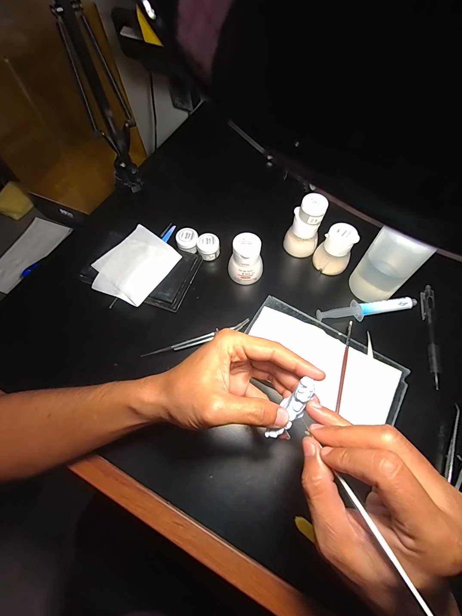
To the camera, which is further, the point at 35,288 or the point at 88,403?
the point at 35,288

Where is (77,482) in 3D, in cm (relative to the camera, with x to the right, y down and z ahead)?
(-57.4, 65.3, 103.8)

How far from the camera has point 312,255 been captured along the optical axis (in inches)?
16.76

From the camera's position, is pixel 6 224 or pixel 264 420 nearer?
pixel 264 420

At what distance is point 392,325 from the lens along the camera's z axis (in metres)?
0.394

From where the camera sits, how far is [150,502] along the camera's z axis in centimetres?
28.3

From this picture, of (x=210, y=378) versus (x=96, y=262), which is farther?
(x=96, y=262)

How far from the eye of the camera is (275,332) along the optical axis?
1.207 feet

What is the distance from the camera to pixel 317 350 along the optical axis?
357 mm

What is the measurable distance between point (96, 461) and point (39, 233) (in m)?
0.646

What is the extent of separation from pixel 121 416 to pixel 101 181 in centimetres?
64.6

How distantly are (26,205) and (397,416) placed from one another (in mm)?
941

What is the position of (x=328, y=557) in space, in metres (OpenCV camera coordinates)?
(0.060, 0.155, 0.172)

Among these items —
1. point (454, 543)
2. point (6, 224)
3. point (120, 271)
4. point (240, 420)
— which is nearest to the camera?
point (454, 543)

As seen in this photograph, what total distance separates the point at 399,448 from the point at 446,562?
0.173 ft

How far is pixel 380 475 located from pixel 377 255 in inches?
10.25

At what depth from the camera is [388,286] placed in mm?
357

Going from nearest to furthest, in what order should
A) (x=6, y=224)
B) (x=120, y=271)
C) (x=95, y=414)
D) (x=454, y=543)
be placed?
1. (x=454, y=543)
2. (x=95, y=414)
3. (x=120, y=271)
4. (x=6, y=224)

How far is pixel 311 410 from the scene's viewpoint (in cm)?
22.3

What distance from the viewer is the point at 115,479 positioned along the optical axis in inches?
11.46

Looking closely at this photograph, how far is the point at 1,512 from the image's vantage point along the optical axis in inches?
36.13

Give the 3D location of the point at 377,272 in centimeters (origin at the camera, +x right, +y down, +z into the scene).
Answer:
(18.8, -4.5, 35.5)

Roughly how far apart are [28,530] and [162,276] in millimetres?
1125
